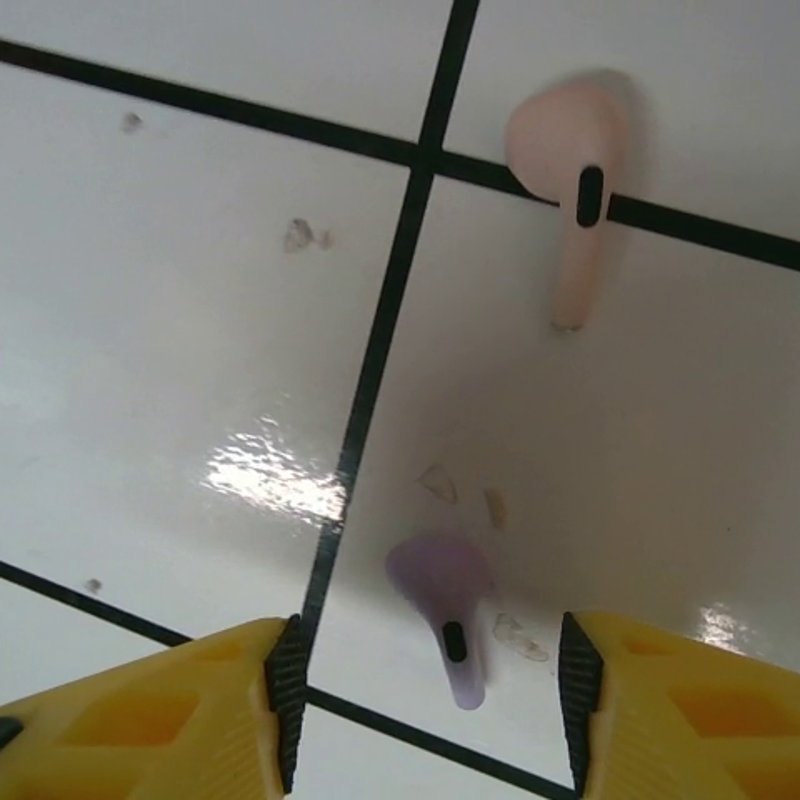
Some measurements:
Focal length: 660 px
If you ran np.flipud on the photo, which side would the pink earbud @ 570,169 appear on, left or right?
right
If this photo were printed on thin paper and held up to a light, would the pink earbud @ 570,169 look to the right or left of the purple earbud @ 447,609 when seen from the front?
right
